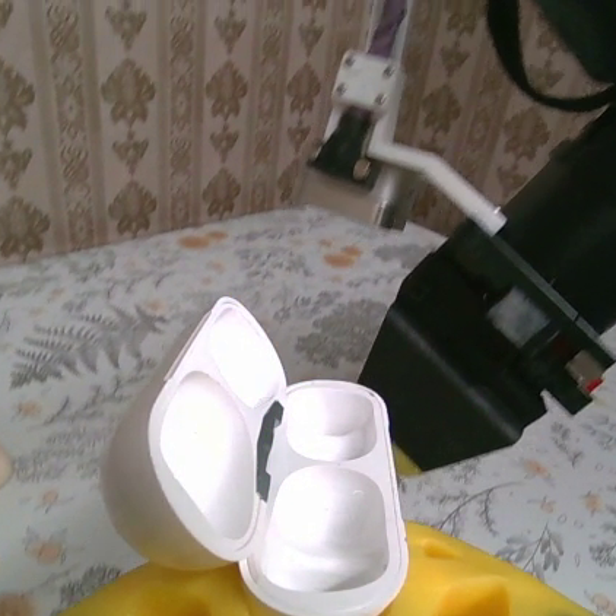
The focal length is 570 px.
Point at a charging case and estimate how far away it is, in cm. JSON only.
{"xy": [235, 466], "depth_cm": 7.6}
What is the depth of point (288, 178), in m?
0.888
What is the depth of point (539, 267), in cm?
18.1
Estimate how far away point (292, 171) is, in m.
0.889
